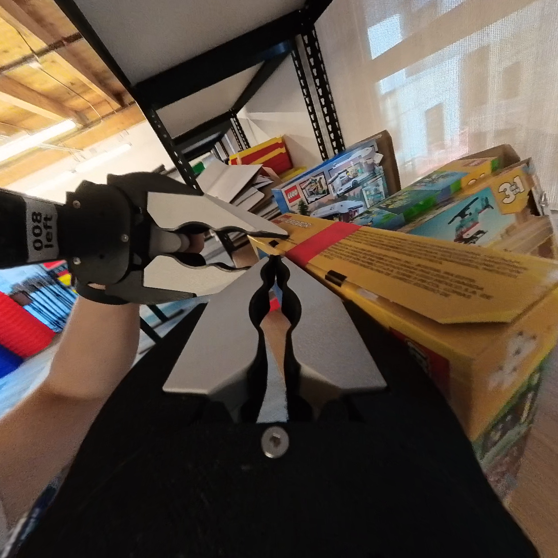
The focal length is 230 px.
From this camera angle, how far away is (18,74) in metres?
3.19

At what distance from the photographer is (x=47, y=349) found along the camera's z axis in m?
4.60

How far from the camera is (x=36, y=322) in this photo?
4.86 metres

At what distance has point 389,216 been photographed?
0.29m

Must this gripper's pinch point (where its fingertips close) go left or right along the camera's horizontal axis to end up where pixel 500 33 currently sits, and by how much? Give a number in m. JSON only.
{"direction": "right", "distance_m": 0.378}

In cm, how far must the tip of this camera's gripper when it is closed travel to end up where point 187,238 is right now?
10.3

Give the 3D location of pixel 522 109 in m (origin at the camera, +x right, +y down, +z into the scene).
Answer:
(0.439, -0.306, 0.422)

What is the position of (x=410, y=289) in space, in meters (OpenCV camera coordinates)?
(0.045, 0.004, 0.081)

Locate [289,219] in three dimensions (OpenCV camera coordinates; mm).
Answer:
(9, -50, 196)

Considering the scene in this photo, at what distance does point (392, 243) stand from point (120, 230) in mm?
176

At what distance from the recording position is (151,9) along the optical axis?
43.3 cm

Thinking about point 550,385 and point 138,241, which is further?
point 550,385

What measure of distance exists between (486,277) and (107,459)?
0.11 meters

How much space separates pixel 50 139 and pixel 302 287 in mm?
6624

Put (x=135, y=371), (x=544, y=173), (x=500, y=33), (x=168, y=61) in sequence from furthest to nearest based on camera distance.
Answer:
(x=168, y=61)
(x=544, y=173)
(x=500, y=33)
(x=135, y=371)

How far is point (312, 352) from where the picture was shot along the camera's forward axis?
0.246ft

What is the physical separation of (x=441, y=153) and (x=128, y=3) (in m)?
0.71

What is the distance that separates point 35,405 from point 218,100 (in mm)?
1595

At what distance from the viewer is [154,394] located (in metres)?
0.06

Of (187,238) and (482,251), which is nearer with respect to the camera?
(482,251)

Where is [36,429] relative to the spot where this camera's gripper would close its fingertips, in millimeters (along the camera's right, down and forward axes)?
(-259, 176, 99)

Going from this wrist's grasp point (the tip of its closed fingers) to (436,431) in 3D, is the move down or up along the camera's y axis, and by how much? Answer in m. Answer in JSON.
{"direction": "down", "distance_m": 0.049}

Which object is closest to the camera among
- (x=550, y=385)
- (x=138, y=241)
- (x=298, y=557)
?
(x=298, y=557)

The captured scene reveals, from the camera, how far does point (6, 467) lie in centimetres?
22.8

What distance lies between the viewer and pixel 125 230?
0.17m

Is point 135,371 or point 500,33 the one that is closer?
point 135,371

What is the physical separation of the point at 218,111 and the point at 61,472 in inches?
80.33
